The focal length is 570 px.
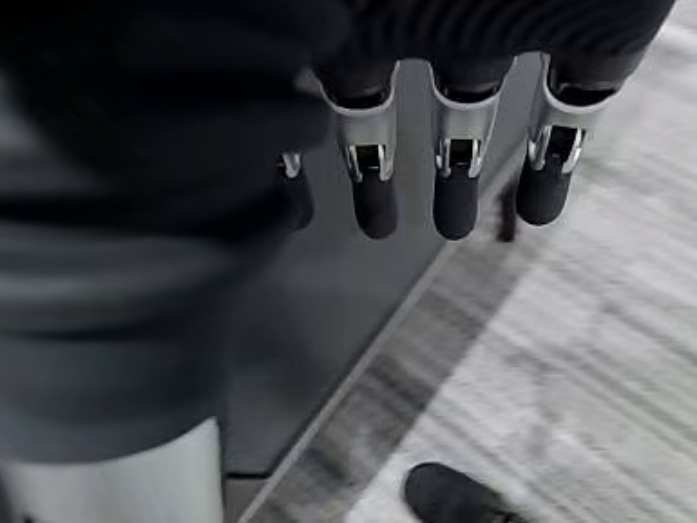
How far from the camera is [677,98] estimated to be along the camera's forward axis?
2.264 ft

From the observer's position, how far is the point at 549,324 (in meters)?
0.608

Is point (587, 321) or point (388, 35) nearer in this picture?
point (388, 35)

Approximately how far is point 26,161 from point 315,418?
13.98 inches

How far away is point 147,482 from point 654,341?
24.08 inches

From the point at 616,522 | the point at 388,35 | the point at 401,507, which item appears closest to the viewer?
the point at 388,35

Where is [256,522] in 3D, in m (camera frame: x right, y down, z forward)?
(-0.101, 0.282, 0.600)

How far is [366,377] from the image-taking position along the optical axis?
638 mm

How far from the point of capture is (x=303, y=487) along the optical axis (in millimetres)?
604

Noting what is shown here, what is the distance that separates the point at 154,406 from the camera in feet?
0.220

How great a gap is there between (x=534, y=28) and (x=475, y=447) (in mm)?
544

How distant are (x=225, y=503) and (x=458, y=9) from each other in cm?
33.6

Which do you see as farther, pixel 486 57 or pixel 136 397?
pixel 486 57

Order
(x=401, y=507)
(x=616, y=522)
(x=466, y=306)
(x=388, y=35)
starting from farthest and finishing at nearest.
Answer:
(x=466, y=306)
(x=401, y=507)
(x=616, y=522)
(x=388, y=35)

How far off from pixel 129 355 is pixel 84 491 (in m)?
0.018

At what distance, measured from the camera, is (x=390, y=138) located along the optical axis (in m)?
0.168

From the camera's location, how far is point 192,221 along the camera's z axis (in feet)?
0.210

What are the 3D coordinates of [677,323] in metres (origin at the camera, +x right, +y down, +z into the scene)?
(0.348, 0.063, 0.572)

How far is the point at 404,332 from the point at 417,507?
0.197 m

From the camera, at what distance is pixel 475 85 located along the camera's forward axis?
0.140 m

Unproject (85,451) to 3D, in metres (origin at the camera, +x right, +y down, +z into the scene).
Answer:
(-0.029, 0.021, 0.065)

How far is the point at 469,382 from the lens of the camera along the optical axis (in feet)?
1.982
